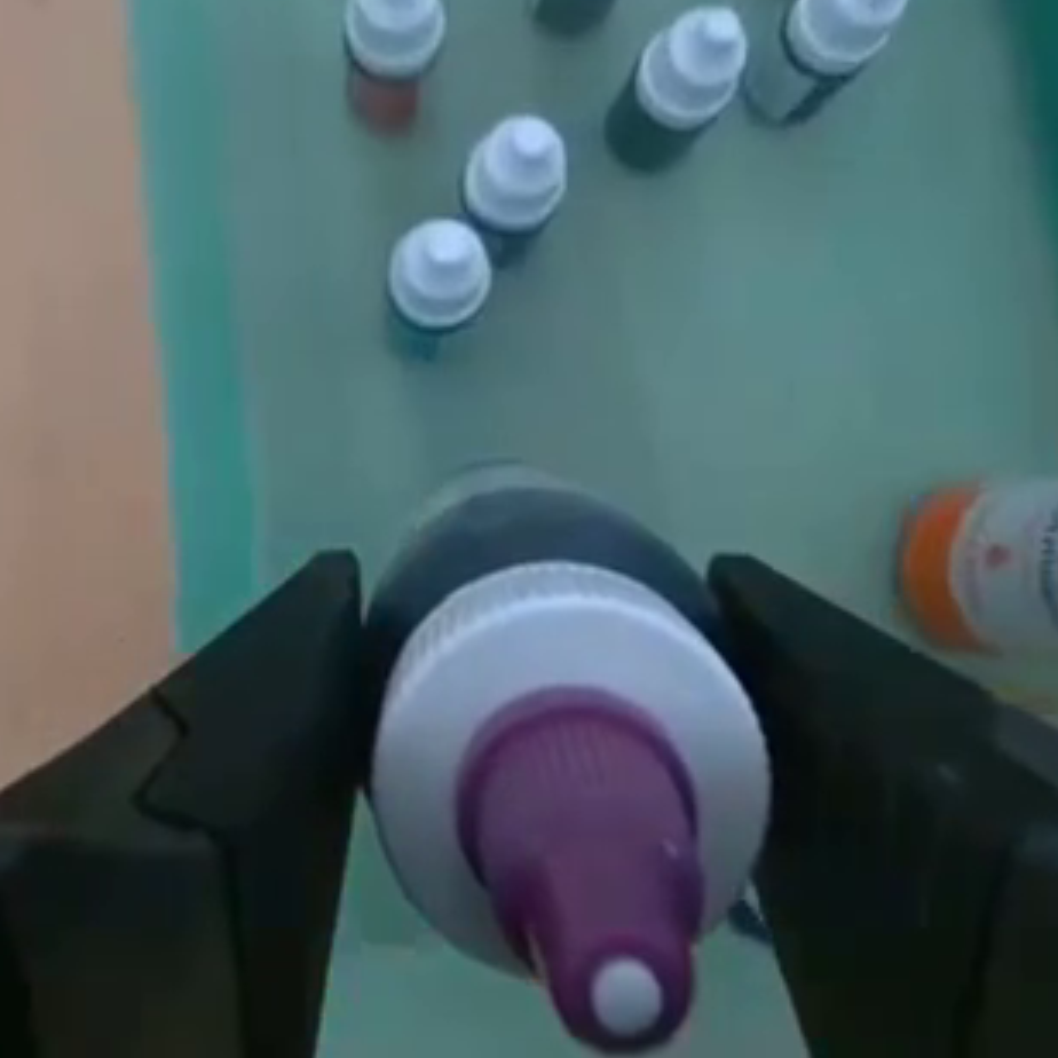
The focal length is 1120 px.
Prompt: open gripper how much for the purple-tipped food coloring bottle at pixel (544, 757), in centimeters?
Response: 2.7 centimeters

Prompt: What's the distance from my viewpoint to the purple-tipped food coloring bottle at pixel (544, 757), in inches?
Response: 2.6 inches

